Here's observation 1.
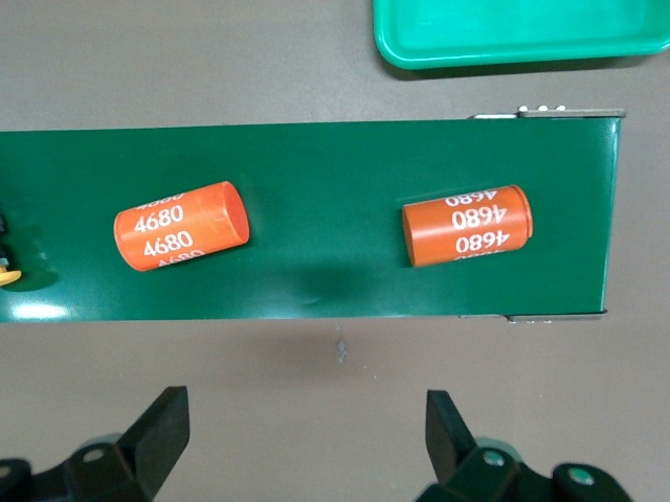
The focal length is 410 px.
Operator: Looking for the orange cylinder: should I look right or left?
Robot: left
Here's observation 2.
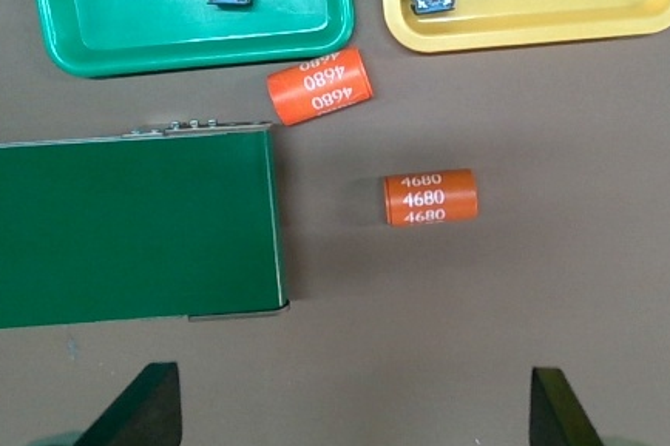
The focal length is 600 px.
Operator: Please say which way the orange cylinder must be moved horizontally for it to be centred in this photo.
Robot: left
